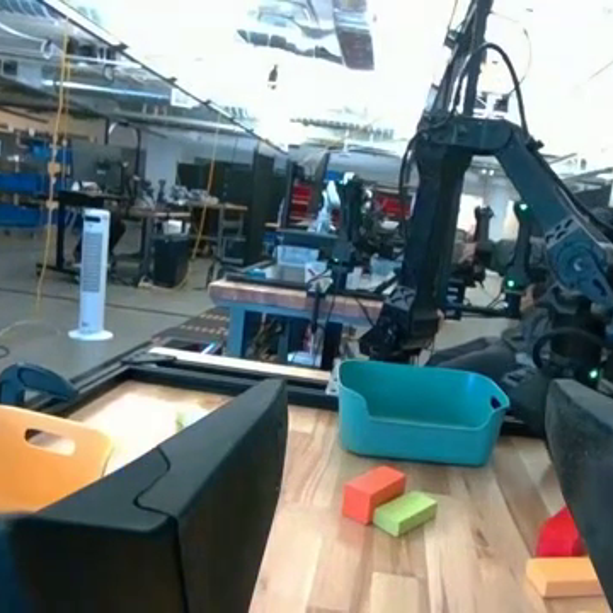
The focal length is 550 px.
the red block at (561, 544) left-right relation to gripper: right
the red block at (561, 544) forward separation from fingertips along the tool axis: 27 centimeters
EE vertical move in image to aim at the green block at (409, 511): down
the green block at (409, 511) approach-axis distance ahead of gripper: 31 centimeters
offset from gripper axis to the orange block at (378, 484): 1 centimeter left and 27 centimeters down
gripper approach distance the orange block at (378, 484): 33 centimeters
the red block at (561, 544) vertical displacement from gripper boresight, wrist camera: 29 centimeters down
